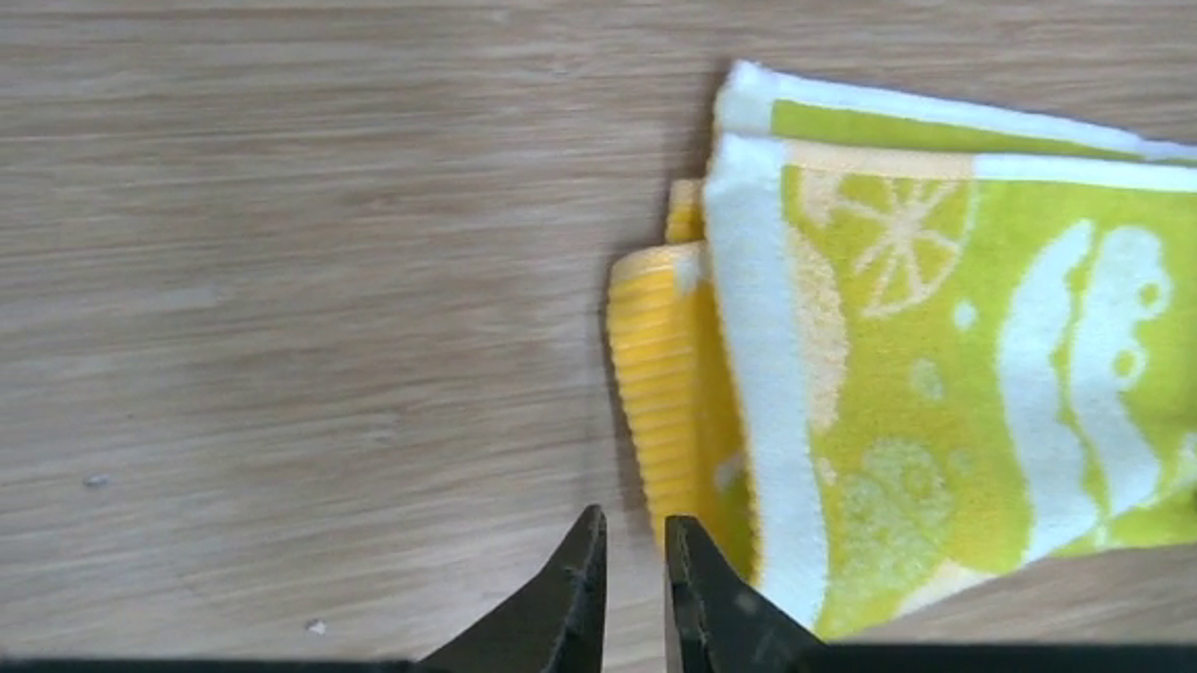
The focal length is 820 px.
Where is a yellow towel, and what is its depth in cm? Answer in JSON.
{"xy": [837, 543], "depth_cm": 20.3}
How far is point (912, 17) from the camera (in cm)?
21.7
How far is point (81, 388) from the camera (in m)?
0.179
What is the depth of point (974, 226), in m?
0.220
